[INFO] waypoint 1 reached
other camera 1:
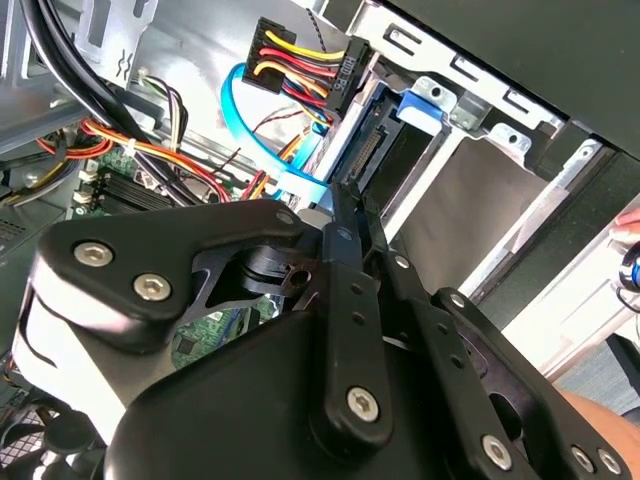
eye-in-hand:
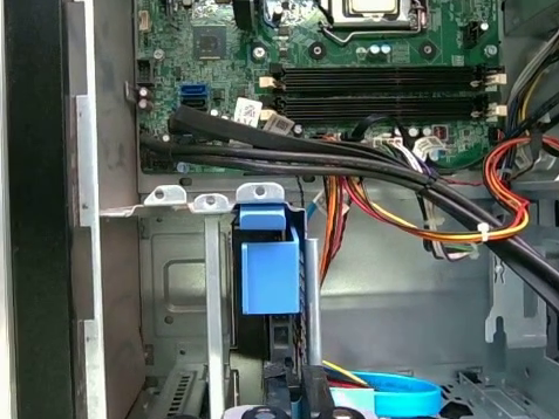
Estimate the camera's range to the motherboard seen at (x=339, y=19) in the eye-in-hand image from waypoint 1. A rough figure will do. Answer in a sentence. Along the camera's viewing axis, the motherboard seen at (x=339, y=19) in the eye-in-hand image from waypoint 1 is 302 mm out.
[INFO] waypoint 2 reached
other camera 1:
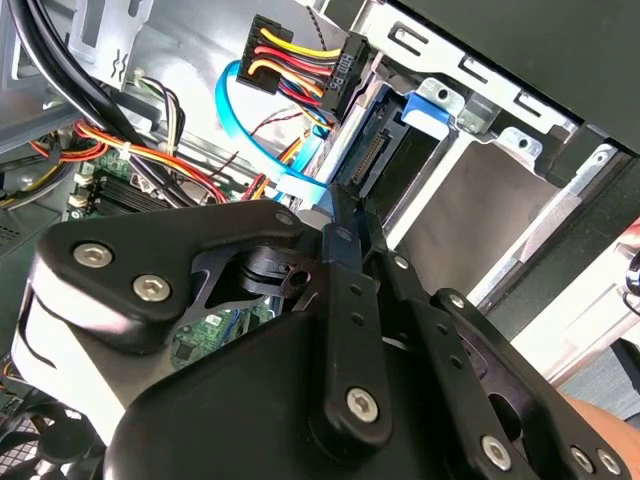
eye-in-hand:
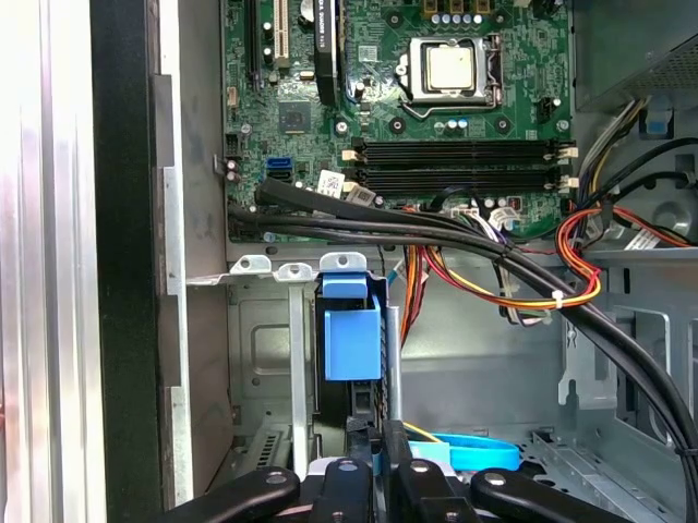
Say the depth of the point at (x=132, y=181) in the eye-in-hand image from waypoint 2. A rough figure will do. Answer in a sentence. From where the picture was taken, the point at (x=132, y=181) in the eye-in-hand image from waypoint 2 is about 140 mm away.
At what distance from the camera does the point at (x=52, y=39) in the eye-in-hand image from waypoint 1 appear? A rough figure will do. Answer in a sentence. The depth at the point at (x=52, y=39) in the eye-in-hand image from waypoint 1 is 145 mm.
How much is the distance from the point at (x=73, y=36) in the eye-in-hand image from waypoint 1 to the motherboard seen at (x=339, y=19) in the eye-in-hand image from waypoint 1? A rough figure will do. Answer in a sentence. The distance from the point at (x=73, y=36) in the eye-in-hand image from waypoint 1 to the motherboard seen at (x=339, y=19) in the eye-in-hand image from waypoint 1 is 198 mm.
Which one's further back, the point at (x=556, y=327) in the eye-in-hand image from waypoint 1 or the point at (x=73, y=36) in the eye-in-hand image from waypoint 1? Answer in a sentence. Ranking the point at (x=556, y=327) in the eye-in-hand image from waypoint 1 and the point at (x=73, y=36) in the eye-in-hand image from waypoint 1 by depth, the farther comes out as the point at (x=556, y=327) in the eye-in-hand image from waypoint 1.
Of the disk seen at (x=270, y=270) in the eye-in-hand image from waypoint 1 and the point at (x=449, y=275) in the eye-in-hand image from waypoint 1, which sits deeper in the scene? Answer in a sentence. Of the disk seen at (x=270, y=270) in the eye-in-hand image from waypoint 1 and the point at (x=449, y=275) in the eye-in-hand image from waypoint 1, the more remote from the camera is the point at (x=449, y=275) in the eye-in-hand image from waypoint 1.
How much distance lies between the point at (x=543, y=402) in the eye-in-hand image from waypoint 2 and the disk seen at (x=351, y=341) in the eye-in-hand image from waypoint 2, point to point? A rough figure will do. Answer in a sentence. From the point at (x=543, y=402) in the eye-in-hand image from waypoint 2 to the disk seen at (x=351, y=341) in the eye-in-hand image from waypoint 2 it is 230 mm.
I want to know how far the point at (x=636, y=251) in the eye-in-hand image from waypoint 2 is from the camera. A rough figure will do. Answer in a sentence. The point at (x=636, y=251) in the eye-in-hand image from waypoint 2 appears at a camera distance of 237 mm.
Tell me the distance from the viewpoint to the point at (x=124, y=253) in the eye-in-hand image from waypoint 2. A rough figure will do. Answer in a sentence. The distance from the camera to the point at (x=124, y=253) in the eye-in-hand image from waypoint 2 is 140 mm.
